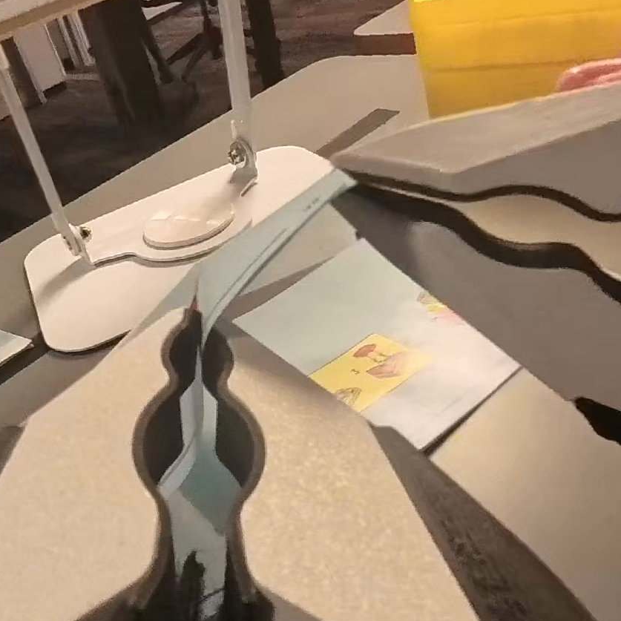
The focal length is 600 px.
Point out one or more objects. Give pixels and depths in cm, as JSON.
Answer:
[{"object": "grey tabletop", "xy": [588, 503], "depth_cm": 20.4}, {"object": "pale blue page", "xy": [253, 251], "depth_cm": 11.5}, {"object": "white stand", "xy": [103, 272], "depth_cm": 37.3}, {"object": "yellow bin", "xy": [573, 2], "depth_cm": 35.4}, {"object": "open instruction booklet", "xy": [415, 369], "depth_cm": 26.2}]

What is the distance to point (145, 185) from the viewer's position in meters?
0.491

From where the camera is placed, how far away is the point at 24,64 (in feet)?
11.945

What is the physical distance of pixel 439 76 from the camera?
16.32 inches

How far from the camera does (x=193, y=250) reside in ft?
1.212

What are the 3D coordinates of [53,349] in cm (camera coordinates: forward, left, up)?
(31.4, 14.7, -2.2)

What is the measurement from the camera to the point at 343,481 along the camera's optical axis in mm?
86

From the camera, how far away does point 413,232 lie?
123 millimetres

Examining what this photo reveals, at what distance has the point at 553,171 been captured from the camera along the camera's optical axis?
0.115 meters

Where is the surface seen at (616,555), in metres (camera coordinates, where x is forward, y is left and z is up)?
(0.189, -0.087, -0.074)

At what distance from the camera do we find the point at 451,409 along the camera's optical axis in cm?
24.0
